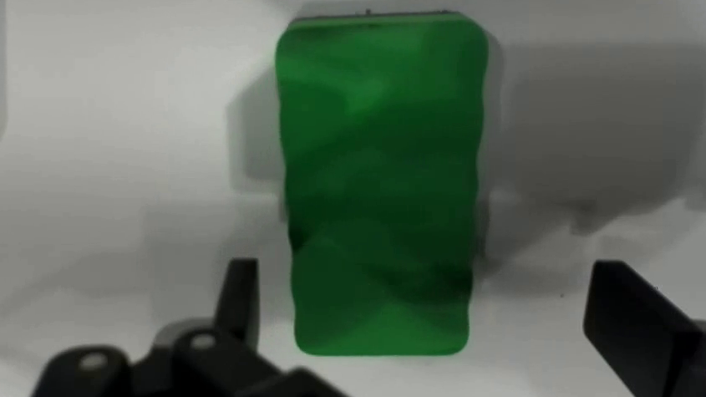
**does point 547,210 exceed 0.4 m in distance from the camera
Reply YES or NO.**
NO

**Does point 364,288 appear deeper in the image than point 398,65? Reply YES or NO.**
YES

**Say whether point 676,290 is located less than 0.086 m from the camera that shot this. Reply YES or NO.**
NO

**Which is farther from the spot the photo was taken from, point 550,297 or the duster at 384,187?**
point 550,297

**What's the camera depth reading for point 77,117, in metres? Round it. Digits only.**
0.18

